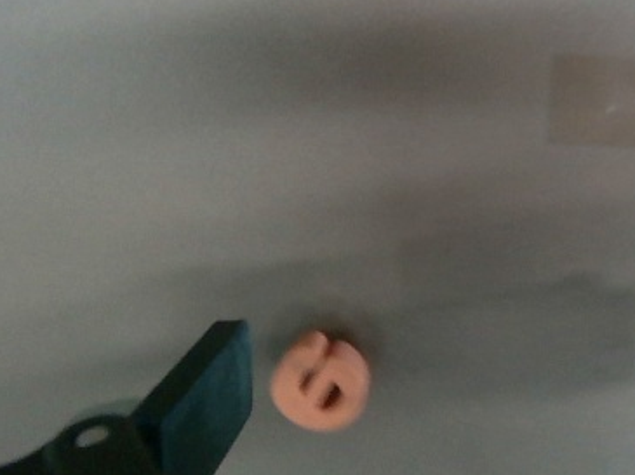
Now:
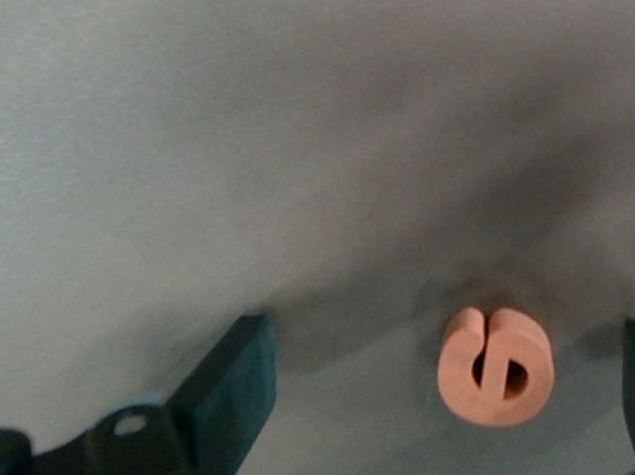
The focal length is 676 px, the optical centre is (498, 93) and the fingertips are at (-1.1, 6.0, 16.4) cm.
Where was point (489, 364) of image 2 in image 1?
[318, 381]
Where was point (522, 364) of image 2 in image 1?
[342, 390]
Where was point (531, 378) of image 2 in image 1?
[346, 402]
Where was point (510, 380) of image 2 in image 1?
[331, 398]
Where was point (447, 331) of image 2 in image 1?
[296, 343]
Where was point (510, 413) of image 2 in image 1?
[326, 423]
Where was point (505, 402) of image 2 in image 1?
[323, 414]
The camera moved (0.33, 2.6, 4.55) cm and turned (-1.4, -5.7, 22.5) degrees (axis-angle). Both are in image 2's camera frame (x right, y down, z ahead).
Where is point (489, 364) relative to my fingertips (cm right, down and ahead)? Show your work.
Match in image 1: (318, 381)
Lens distortion: small, but the parallax is too slight for a reliable depth
Estimated depth ≈ 14.4 cm
Right of the camera = (x − centre x) × depth / focal length = (489 − 498) × 14.4 / 676 = -0.2 cm
Down from the camera = (y − centre y) × depth / focal length = (364 − 93) × 14.4 / 676 = 5.8 cm
From the fingertips = (right, down, depth) − fingertips = (-0.2, 5.8, 14.4) − (-1.1, 6.0, 16.4) = (0.9, -0.2, -2.0) cm
Between the fingers? yes
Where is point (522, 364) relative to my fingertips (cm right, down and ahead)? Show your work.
Match in image 1: (342, 390)
Lens distortion: small, but the parallax is too slight for a reliable depth
Estimated depth ≈ 14.4 cm
Right of the camera = (x − centre x) × depth / focal length = (522 − 498) × 14.4 / 676 = 0.5 cm
Down from the camera = (y − centre y) × depth / focal length = (364 − 93) × 14.4 / 676 = 5.8 cm
From the fingertips = (right, down, depth) − fingertips = (0.5, 5.8, 14.4) − (-1.1, 6.0, 16.4) = (1.6, -0.2, -2.0) cm
Between the fingers? yes
